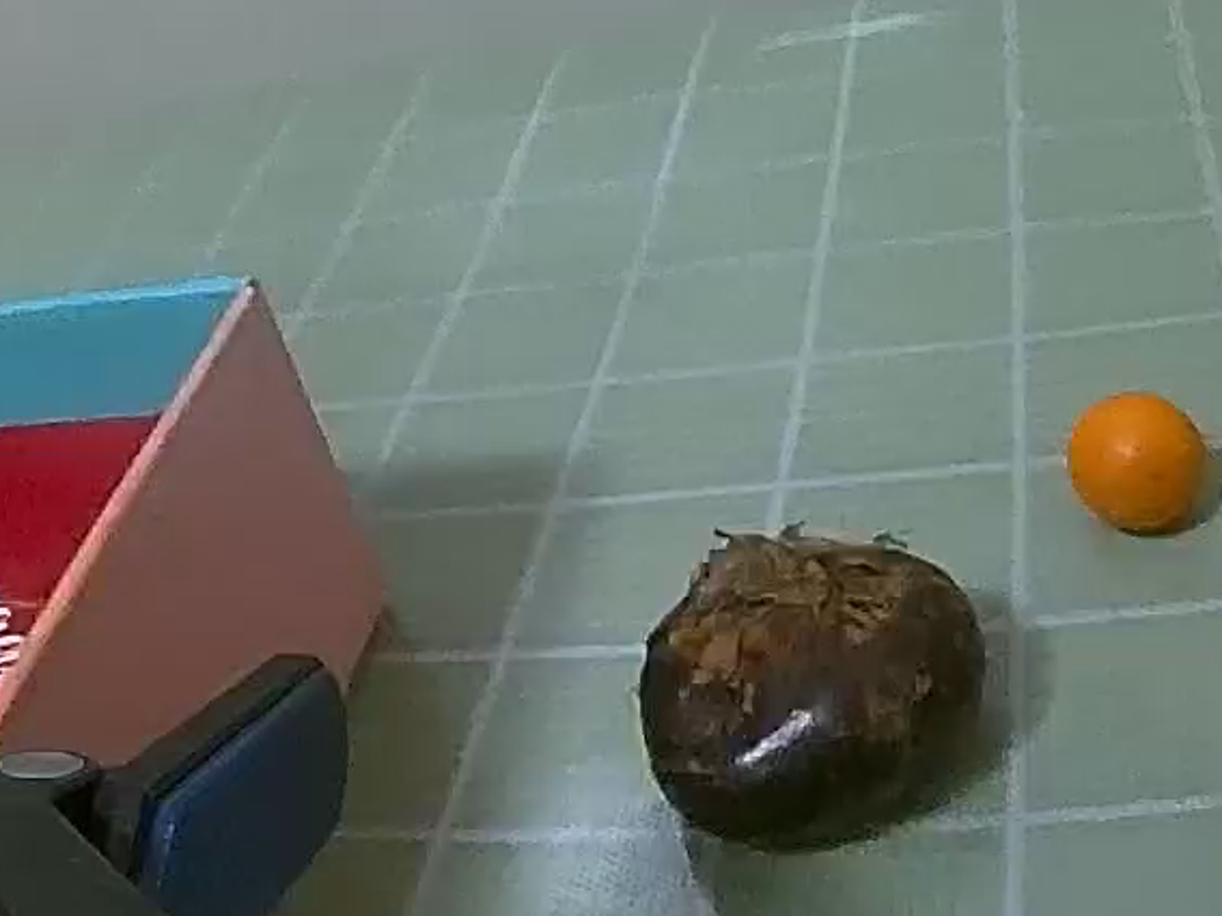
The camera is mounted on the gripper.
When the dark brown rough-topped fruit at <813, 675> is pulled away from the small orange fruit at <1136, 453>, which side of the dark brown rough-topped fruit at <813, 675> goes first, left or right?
Left

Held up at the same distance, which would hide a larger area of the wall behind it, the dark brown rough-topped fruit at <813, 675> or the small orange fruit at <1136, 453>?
The dark brown rough-topped fruit

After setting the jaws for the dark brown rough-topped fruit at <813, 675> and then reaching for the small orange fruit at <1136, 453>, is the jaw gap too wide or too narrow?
Too wide

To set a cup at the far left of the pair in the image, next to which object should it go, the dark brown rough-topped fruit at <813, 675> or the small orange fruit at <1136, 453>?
The dark brown rough-topped fruit

